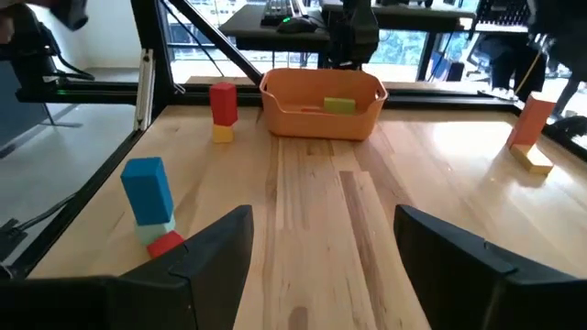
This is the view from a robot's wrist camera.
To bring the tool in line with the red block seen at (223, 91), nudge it left.
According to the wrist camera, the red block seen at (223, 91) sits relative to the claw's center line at 0.004 metres up.
